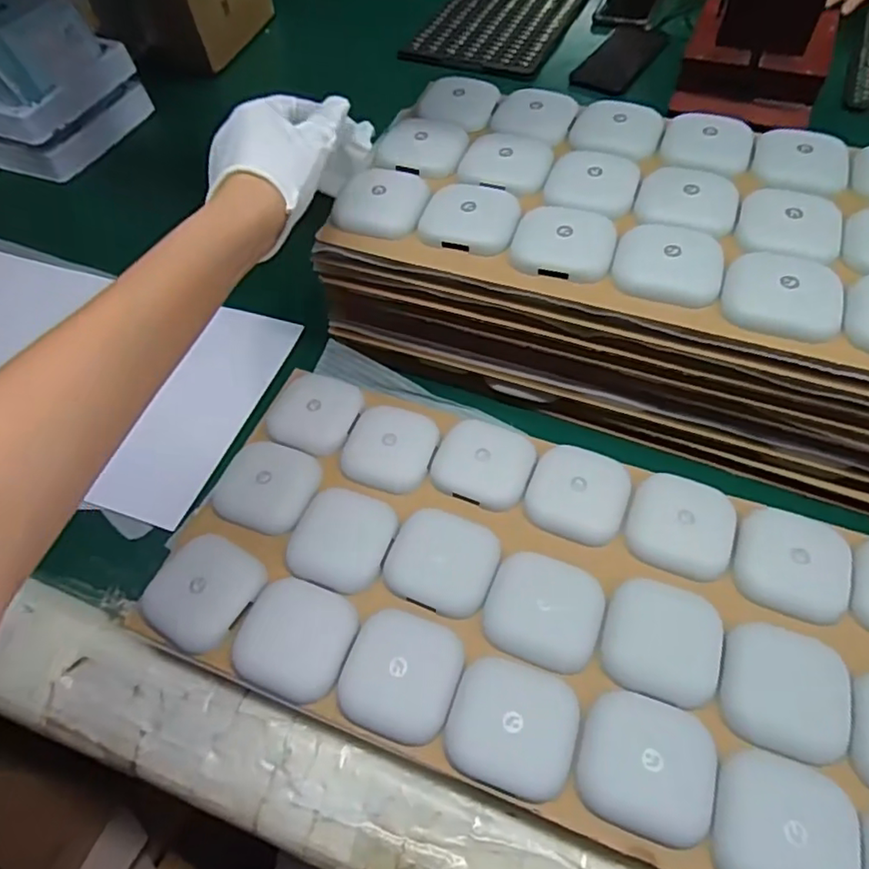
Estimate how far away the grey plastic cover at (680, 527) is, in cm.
38.1
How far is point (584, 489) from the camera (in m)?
0.394
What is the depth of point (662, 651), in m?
0.339
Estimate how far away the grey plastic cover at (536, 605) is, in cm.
35.4
